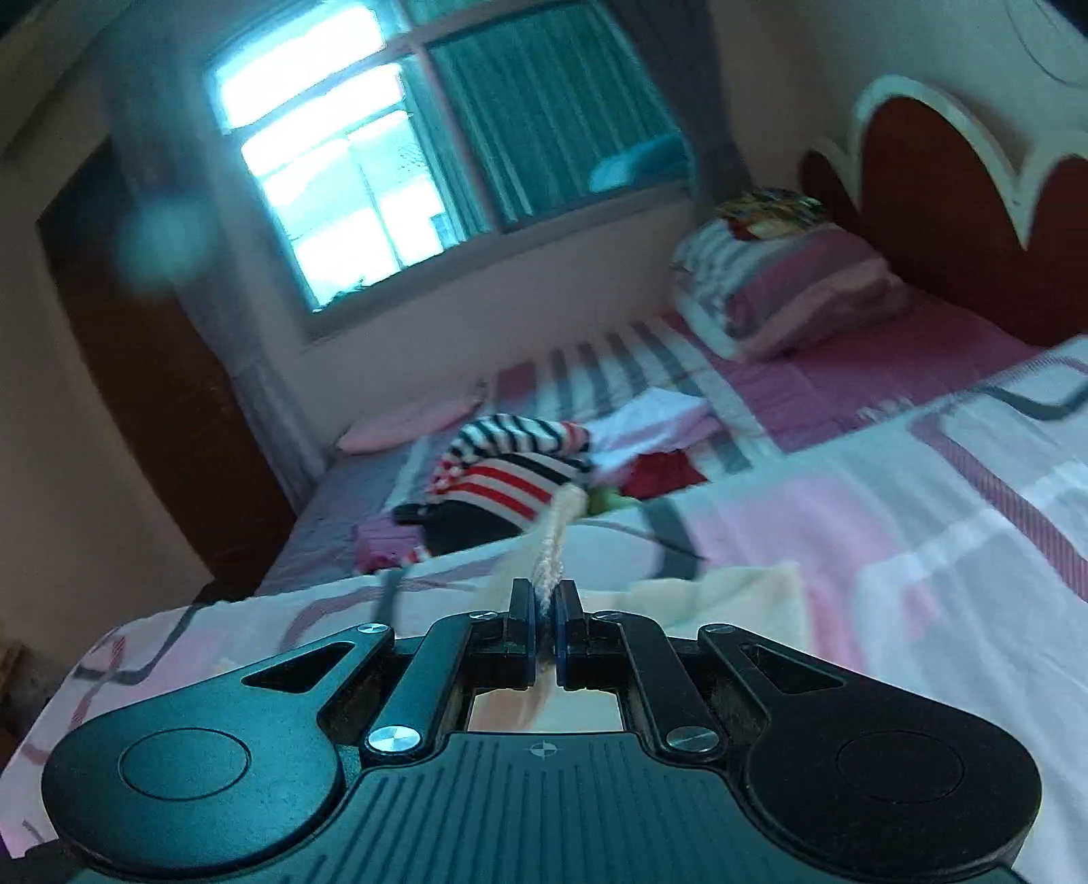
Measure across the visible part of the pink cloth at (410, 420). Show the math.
Physical span ≈ 53.7 cm
Opposite edges: (337, 448), (485, 393)
Apparent span = √((485 − 337)² + (448 − 393)²) = 158 px
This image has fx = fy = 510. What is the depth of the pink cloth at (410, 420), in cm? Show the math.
Depth = focal length × physical span ÷ apparent span = 510 × 53.7 ÷ 158 = 173.3 cm
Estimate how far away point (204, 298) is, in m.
1.532
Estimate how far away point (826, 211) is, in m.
1.098
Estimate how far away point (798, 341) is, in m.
1.072
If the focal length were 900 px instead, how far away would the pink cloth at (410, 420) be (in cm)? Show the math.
Depth = focal length × physical span ÷ apparent span = 900 × 53.7 ÷ 158 = 305.9 cm
